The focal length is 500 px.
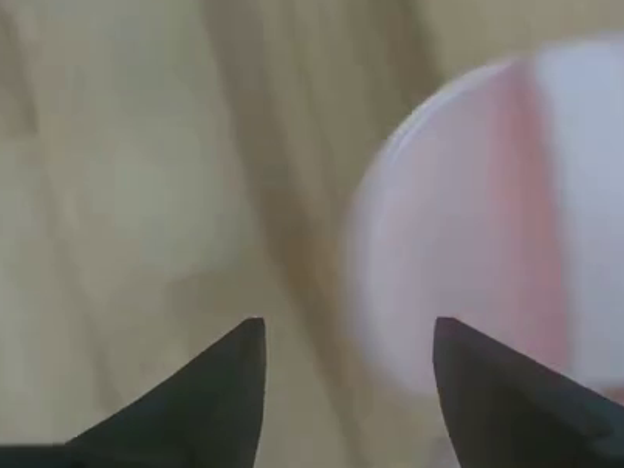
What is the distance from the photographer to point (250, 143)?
0.310 meters

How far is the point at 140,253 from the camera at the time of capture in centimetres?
30.1

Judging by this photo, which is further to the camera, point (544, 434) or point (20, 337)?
point (20, 337)

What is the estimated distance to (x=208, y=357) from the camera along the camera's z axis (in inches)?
3.23

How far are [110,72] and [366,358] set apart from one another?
23.5 centimetres

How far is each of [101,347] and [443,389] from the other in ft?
0.837

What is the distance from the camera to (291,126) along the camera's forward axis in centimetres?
31.3

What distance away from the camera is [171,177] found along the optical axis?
30.4 cm

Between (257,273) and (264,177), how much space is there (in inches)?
2.33

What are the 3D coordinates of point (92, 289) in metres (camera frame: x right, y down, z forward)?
(-0.132, 0.033, 0.298)

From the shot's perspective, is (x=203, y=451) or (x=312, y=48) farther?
(x=312, y=48)

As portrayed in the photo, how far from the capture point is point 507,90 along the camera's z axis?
12.9cm

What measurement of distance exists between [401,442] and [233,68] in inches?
10.30

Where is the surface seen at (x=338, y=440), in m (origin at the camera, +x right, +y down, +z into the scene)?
(0.017, 0.134, 0.322)

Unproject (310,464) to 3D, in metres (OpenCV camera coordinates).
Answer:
(-0.001, 0.149, 0.320)

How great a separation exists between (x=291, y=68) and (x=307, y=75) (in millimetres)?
10

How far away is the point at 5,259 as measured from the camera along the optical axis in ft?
0.961

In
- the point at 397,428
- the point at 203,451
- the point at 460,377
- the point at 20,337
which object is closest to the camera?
the point at 203,451

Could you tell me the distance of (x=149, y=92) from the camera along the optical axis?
30.3 centimetres

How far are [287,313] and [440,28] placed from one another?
20.5 centimetres

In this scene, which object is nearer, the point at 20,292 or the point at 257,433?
the point at 257,433

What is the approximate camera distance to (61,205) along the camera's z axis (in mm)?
297

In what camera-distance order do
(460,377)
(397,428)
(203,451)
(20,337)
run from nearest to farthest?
(203,451) → (460,377) → (20,337) → (397,428)
